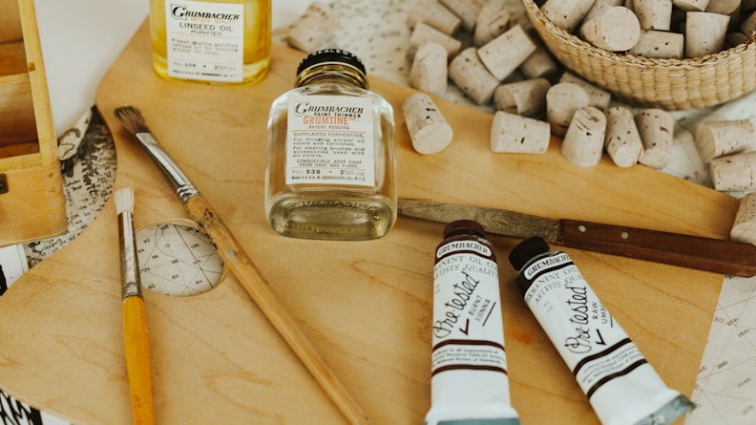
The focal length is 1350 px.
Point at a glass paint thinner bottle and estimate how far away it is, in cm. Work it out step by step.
Position in the image: (331, 154)
Edges: (329, 49), (333, 238)
Size in the image = sqrt((333 - 329)^2 + (238 - 49)^2) = 189 px
Physical size: about 9.2 cm
Depth = focal length * physical size / size in the image = 1350 * 9.2 / 189 = 65.7 cm
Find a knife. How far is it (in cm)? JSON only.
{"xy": [601, 239], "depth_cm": 67.1}
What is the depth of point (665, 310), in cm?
65.6
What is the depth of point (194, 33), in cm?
71.4
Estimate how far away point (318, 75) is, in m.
0.686
